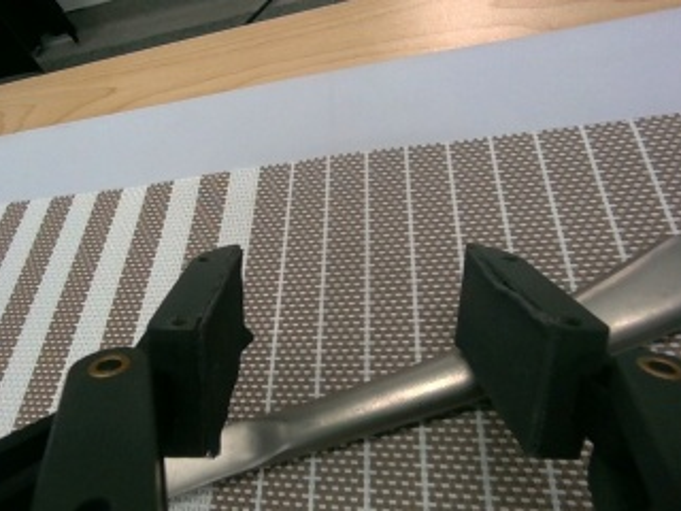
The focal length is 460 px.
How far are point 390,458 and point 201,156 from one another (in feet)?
0.412

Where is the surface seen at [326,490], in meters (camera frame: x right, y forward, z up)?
(-0.003, 0.106, -0.054)

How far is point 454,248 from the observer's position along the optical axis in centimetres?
13.2

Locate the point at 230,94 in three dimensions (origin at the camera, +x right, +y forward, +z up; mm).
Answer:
(-46, 190, 67)

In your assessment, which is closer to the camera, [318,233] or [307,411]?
[307,411]

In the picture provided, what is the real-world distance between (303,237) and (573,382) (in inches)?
3.59

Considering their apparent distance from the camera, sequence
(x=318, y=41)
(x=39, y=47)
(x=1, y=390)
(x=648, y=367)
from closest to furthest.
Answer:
(x=648, y=367) → (x=1, y=390) → (x=318, y=41) → (x=39, y=47)

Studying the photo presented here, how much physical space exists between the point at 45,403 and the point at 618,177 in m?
0.178

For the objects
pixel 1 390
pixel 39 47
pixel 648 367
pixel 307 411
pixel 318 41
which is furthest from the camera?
pixel 39 47

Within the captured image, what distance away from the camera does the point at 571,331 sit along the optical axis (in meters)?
0.067

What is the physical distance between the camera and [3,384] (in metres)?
0.140

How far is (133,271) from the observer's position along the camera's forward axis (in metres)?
0.152

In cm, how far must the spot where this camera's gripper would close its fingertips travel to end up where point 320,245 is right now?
3.1

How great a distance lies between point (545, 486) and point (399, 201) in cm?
8.3

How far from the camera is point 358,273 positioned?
134 mm

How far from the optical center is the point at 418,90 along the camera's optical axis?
0.166m

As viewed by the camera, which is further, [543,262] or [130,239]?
[130,239]

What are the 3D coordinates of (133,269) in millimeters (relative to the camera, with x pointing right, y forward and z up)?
(-70, 153, -5)

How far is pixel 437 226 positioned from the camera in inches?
5.36

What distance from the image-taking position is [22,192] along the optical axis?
0.614 ft

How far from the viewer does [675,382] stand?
64 mm

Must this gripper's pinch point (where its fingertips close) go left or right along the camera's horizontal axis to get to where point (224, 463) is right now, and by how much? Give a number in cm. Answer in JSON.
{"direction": "left", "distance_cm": 2.7}

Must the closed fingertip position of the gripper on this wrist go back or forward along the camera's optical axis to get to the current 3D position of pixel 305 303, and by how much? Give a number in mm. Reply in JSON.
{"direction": "forward", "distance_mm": 20}

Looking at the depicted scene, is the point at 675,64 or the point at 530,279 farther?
the point at 675,64

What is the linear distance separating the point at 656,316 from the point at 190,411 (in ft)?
0.277

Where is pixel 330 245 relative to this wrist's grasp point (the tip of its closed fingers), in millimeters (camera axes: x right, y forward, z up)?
(-5, 28, 9)

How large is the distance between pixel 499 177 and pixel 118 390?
0.388 ft
